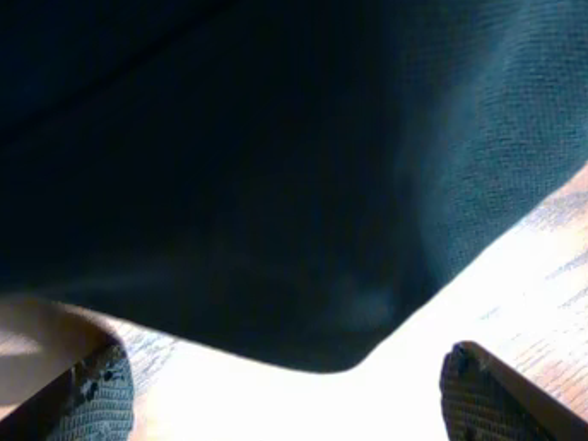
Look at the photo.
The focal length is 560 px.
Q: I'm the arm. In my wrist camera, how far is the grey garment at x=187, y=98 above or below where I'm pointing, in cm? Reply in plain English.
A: You need 4.6 centimetres up.
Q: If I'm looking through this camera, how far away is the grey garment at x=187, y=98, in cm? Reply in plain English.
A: 8.1 centimetres from the camera.
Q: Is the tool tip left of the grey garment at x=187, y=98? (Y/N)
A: N.
